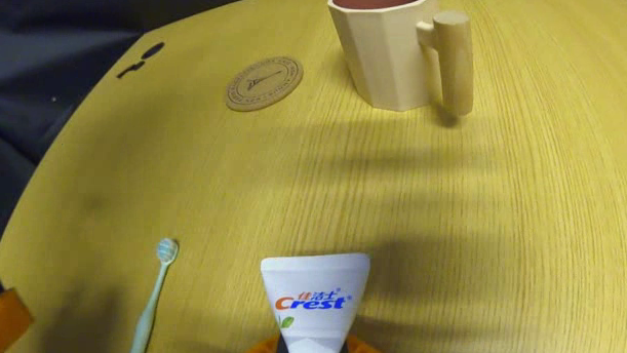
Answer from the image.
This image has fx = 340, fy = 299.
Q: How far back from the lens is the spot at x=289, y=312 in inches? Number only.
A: 5.0
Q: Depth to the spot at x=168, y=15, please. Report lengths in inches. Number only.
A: 23.1
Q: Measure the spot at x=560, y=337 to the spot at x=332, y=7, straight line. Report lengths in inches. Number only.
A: 10.6
